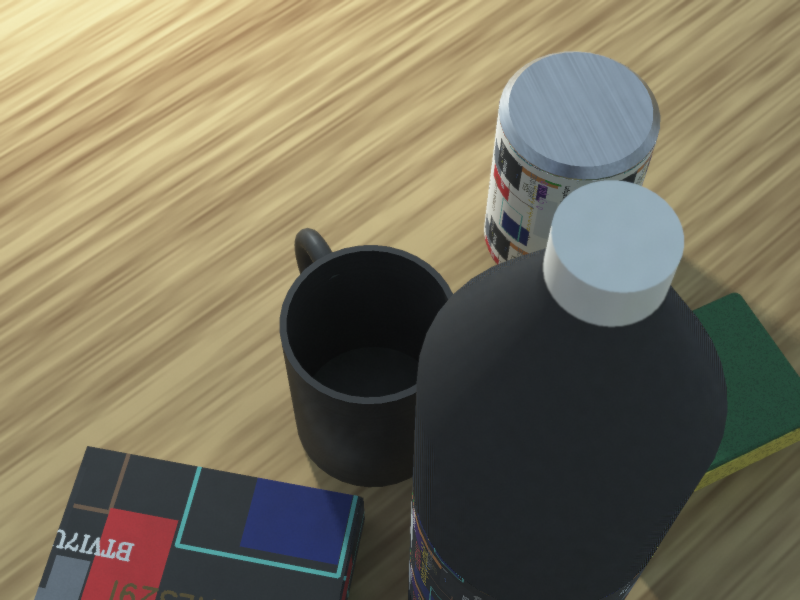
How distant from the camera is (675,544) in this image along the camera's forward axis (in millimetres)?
551

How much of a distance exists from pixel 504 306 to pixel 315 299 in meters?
0.24

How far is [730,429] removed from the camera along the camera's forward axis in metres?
0.55

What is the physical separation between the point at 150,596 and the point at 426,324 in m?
0.17

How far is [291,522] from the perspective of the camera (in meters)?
0.52

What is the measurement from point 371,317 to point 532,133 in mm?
118

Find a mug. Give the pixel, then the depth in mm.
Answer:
[359,352], 595 mm

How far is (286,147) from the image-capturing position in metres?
0.66

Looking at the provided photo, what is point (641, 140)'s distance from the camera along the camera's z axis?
1.736ft

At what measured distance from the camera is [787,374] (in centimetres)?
55.9

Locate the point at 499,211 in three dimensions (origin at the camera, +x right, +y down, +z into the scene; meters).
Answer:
(0.049, -0.044, 0.582)

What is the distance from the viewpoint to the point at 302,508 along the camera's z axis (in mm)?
527

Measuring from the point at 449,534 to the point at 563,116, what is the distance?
0.786ft

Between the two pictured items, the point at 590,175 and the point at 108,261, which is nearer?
the point at 590,175

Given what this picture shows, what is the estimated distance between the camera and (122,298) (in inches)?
24.17

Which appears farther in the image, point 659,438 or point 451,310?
point 451,310

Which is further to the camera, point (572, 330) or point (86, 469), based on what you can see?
point (86, 469)

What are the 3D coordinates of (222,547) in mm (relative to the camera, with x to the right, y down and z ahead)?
(-78, 109, 518)
